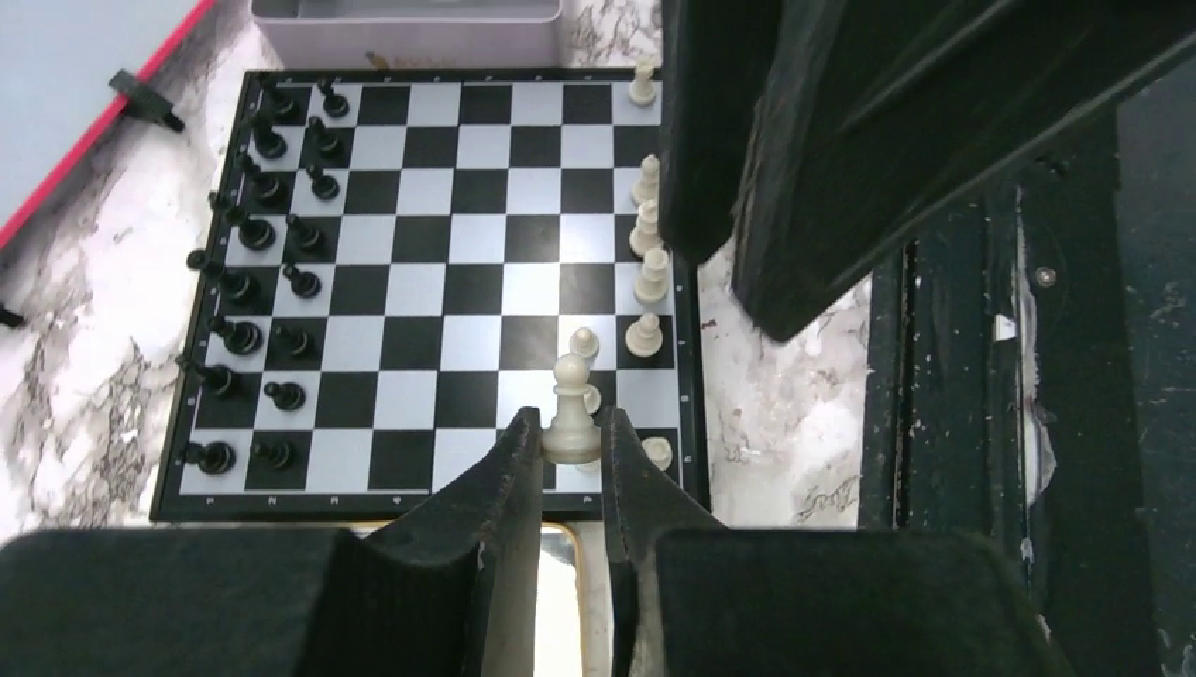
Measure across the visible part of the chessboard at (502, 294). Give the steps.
Physical size ≈ 27.9 cm
Edge pixels: (197, 297), (696, 293)
Size in pixels = √((696 - 197)² + (297 - 293)²) = 499 px
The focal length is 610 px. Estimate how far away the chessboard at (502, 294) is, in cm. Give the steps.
Depth = focal length × physical size / size in pixels = 610 × 27.9 / 499 = 34.1 cm
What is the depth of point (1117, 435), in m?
0.330
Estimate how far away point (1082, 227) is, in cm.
37.0
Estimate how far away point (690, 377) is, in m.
0.326
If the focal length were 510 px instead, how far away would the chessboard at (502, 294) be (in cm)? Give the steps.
Depth = focal length × physical size / size in pixels = 510 × 27.9 / 499 = 28.5 cm
